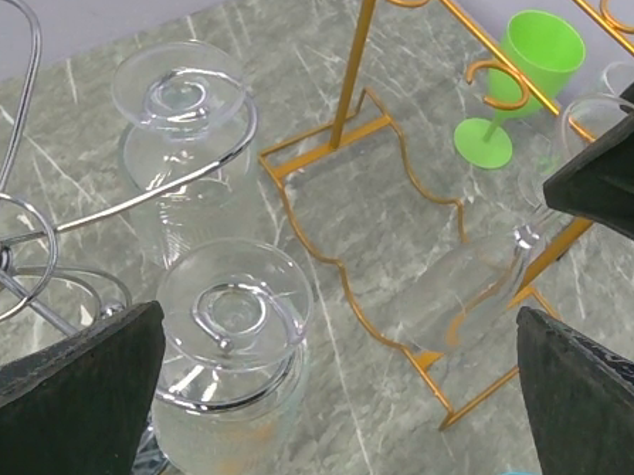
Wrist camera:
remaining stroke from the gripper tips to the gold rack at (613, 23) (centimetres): 24.7
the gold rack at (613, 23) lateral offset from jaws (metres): 0.150 to the right
